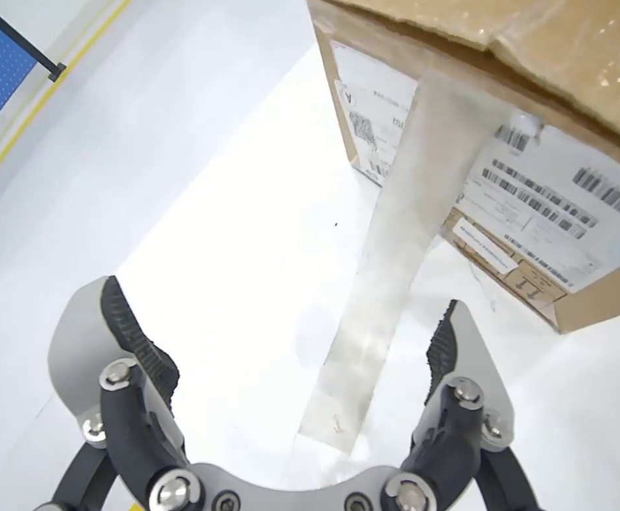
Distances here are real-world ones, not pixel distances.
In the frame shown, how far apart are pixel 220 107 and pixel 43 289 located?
1.21 m

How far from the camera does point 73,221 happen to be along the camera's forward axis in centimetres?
147.9

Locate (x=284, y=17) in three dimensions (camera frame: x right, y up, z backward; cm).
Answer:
(-11.7, 108.4, -149.3)

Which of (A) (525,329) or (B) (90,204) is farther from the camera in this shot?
(B) (90,204)

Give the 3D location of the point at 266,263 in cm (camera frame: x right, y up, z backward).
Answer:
(-4.5, -0.8, -32.3)

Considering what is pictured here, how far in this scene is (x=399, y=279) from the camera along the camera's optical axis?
0.27m

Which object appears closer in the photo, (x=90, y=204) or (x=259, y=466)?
(x=259, y=466)

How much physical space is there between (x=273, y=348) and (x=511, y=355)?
0.19m

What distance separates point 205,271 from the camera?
0.34 meters

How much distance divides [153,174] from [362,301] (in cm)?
141.8

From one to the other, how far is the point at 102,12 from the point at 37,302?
204.5 cm

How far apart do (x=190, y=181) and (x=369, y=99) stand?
4.095 feet

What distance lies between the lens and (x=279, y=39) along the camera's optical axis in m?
1.45

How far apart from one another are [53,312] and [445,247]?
1685 mm

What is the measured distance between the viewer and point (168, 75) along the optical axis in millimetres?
1617

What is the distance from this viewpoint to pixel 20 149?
6.233 ft

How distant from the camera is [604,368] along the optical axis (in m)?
0.22

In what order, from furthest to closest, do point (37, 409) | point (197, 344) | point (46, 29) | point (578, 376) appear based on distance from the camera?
point (46, 29), point (37, 409), point (197, 344), point (578, 376)

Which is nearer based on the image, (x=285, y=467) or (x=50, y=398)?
(x=285, y=467)

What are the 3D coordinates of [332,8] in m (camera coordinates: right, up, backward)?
(0.012, 0.133, -0.177)

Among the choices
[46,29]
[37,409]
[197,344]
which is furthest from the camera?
[46,29]

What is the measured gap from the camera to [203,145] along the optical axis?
1368mm

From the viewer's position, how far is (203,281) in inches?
13.21
